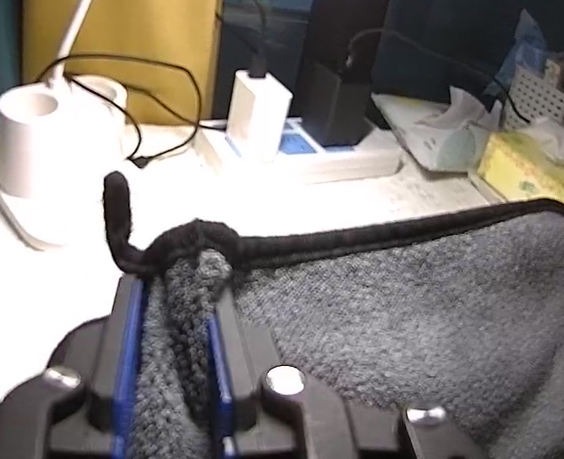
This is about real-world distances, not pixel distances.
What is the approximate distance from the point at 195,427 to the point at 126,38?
0.288 metres

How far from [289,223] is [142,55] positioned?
16.6 centimetres

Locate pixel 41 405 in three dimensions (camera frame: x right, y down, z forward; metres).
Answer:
(-0.039, 0.032, 0.068)

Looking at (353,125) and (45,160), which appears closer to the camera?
(45,160)

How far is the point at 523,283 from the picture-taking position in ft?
0.600

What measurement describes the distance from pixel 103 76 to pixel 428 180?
0.322 m

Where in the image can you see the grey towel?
(434, 339)

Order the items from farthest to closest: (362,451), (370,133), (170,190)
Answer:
(370,133), (170,190), (362,451)

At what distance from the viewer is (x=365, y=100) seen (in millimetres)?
383

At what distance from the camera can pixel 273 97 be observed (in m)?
0.320

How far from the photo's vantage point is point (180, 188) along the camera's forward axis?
1.100ft

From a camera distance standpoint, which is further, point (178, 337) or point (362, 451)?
point (178, 337)

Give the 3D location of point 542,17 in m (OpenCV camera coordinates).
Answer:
(1.162, -0.812, 1.568)

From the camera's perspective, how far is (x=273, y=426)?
79mm

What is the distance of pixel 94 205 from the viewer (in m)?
0.284

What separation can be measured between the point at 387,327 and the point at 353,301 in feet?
0.046

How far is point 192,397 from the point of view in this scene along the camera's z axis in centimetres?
10.0

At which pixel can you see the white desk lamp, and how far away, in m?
(82, 2), 0.238 m

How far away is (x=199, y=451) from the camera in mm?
96
